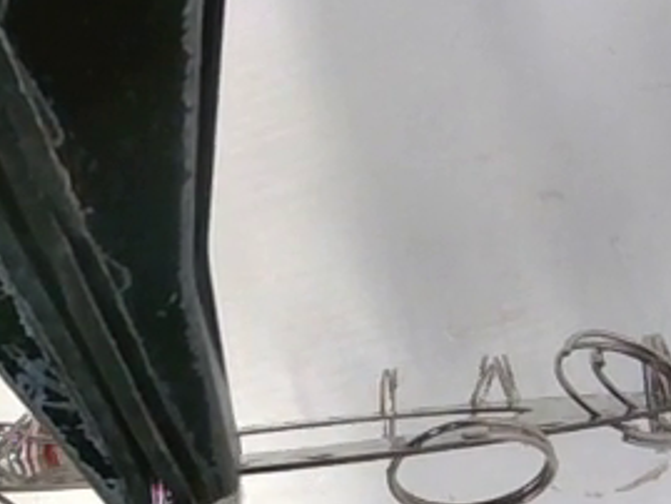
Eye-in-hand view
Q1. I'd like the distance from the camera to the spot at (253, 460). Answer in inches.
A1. 14.6 inches.

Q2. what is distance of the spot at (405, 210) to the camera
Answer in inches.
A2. 14.6 inches.

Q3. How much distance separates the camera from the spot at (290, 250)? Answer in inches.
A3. 14.9 inches.

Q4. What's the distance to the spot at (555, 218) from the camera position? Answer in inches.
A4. 14.3 inches.

